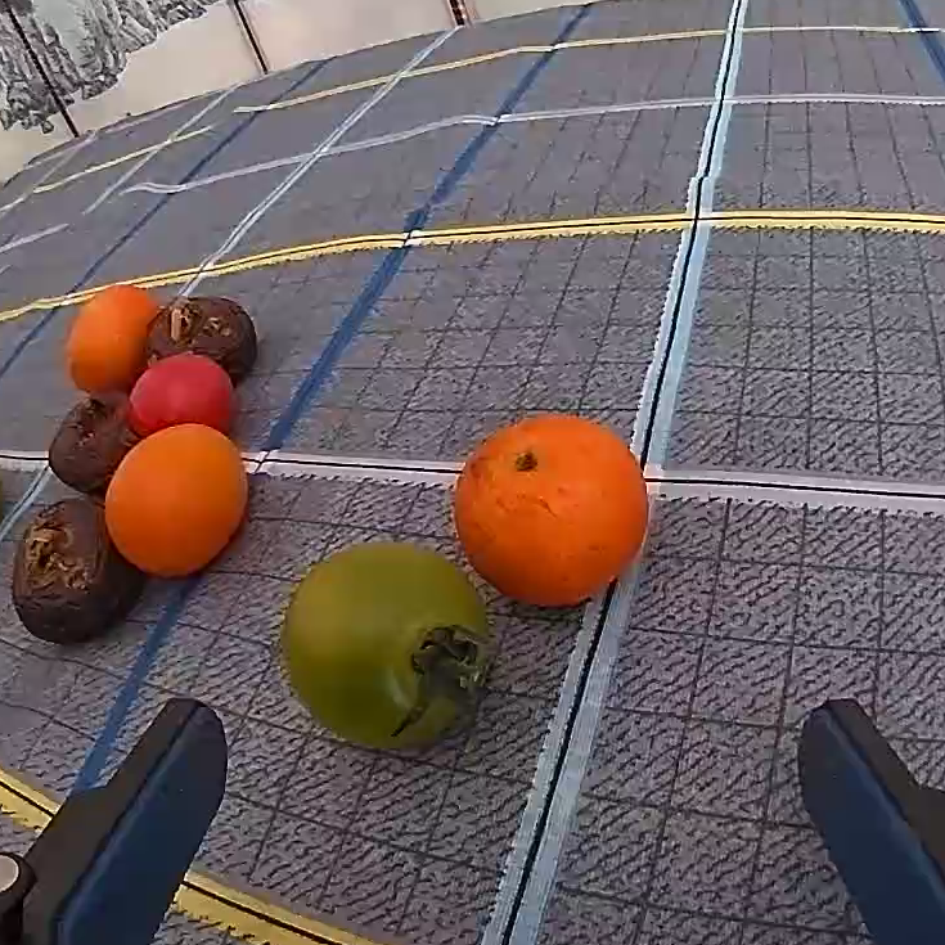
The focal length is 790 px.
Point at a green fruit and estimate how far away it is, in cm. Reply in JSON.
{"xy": [386, 647], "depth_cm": 12.4}
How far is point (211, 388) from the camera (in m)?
0.210
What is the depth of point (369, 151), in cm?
35.3
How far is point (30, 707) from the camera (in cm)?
17.1
